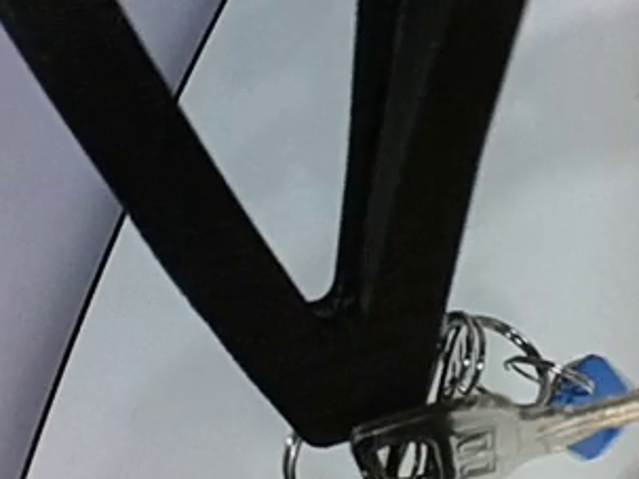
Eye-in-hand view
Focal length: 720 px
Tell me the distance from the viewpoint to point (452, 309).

16.4 in.

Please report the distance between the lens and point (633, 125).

15.7 in.

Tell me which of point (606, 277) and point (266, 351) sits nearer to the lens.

Point (266, 351).

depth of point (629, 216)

14.7 in.

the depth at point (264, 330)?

3.0 in.

